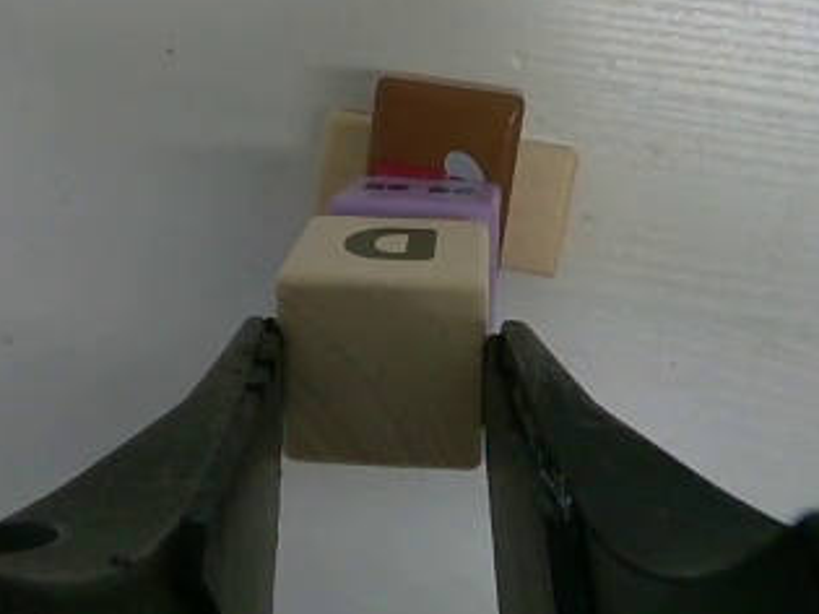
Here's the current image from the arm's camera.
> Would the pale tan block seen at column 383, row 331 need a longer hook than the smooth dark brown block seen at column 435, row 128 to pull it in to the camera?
no
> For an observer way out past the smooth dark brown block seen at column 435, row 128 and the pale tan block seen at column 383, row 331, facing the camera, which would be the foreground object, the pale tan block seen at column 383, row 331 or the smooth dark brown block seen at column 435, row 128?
the smooth dark brown block
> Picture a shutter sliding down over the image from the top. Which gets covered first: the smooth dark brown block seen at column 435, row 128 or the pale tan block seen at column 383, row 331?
the smooth dark brown block
